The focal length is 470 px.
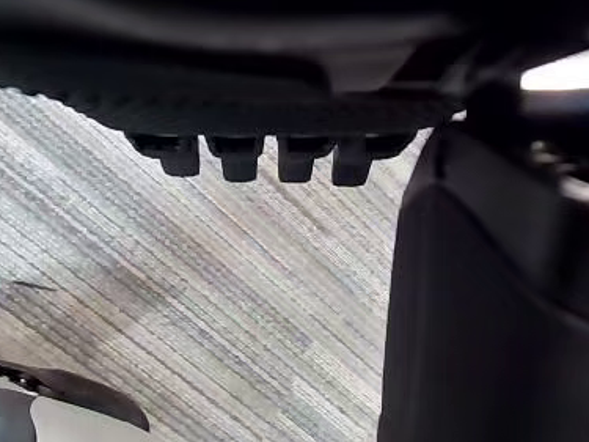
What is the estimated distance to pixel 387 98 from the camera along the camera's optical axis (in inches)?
2.34

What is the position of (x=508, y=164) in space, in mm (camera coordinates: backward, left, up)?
(-53, -24, 6)

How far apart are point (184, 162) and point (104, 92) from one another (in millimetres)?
69

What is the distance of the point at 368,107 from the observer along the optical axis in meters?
0.061

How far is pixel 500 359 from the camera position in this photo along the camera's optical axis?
5.4cm

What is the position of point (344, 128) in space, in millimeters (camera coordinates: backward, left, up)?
(-67, -7, 13)

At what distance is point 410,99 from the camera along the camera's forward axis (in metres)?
0.059

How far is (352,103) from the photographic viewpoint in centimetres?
6.1

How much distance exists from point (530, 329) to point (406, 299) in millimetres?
24

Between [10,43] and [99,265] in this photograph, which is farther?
[99,265]

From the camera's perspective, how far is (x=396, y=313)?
76 mm

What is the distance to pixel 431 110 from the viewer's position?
0.200 ft

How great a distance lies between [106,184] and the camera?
0.426 meters

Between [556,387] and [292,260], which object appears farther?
[292,260]

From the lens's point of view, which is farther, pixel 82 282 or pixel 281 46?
pixel 82 282

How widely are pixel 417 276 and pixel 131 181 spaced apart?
409 mm

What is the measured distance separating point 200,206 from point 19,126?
0.576 ft

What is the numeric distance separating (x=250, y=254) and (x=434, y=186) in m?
0.421

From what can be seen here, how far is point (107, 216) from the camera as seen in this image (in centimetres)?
42.3

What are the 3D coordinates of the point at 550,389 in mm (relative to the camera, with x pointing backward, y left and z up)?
(-49, -26, -17)

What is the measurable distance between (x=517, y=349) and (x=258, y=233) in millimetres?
439
